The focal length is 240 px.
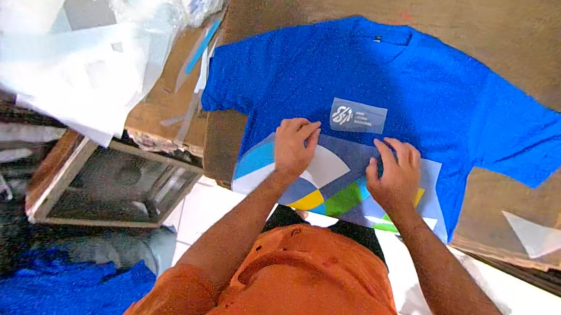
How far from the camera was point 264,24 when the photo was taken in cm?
57.5

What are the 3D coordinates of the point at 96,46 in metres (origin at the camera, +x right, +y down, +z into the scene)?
(-0.515, -0.311, 0.667)

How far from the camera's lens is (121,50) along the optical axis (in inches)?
26.23

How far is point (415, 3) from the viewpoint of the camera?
51.9cm

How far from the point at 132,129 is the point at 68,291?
39.43 inches

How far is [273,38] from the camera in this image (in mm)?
565

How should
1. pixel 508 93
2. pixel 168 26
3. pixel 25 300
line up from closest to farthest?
pixel 508 93, pixel 168 26, pixel 25 300

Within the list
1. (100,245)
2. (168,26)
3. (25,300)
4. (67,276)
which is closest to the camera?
(168,26)

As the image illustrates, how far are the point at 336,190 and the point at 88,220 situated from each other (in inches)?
50.71

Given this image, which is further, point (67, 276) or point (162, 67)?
point (67, 276)

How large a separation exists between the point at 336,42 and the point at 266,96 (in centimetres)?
20.2

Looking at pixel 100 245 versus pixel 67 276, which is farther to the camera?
pixel 100 245

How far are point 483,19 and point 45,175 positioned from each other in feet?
5.15

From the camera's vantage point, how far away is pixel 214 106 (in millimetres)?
589

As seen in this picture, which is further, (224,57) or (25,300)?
(25,300)

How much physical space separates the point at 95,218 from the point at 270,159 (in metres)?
1.16

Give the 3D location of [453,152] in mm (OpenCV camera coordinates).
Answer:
(376, -11, 520)

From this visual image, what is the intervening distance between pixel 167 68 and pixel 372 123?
547 mm

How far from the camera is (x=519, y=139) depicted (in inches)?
19.32

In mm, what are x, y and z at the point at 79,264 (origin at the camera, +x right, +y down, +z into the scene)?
(-968, 515, 1148)

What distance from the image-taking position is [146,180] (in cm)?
140.0

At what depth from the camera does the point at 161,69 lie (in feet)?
2.10

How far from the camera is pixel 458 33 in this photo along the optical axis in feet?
1.69
